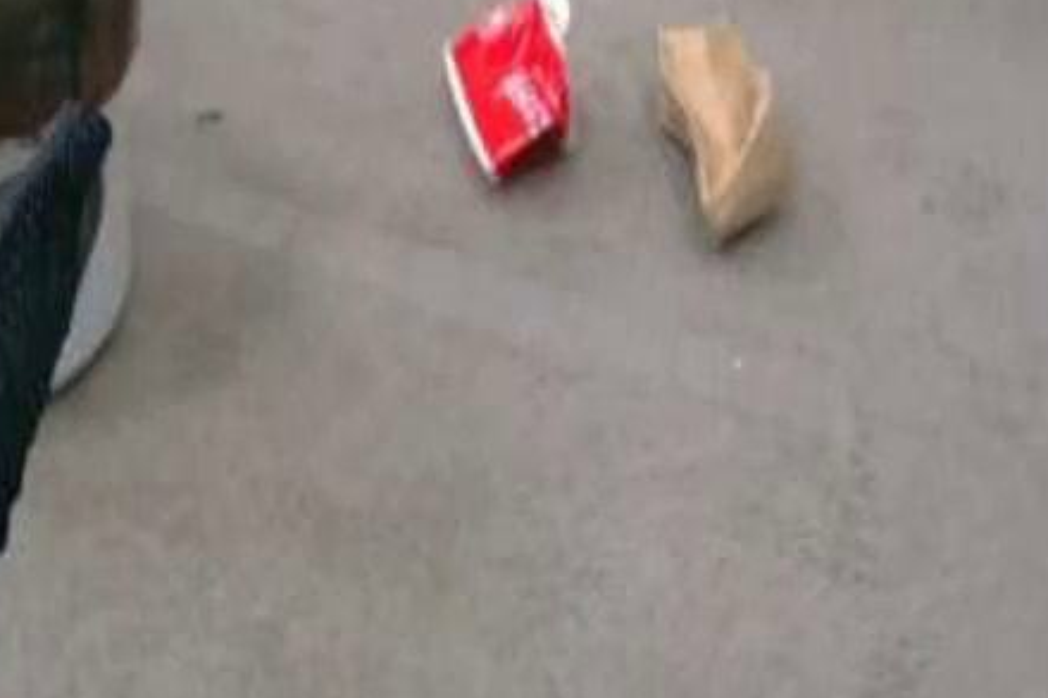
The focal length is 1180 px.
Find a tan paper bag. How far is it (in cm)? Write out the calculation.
Location: (722, 115)
Edge pixels: (682, 142), (771, 103)
Apparent size = √((771 - 682)² + (142 - 103)²) = 97 px
Real size ≈ 6.8 cm
Depth = focal length × real size / apparent size = 1180 × 6.8 / 97 = 82.7 cm
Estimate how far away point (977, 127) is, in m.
0.98
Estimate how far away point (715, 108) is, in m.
0.88
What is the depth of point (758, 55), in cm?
103.5
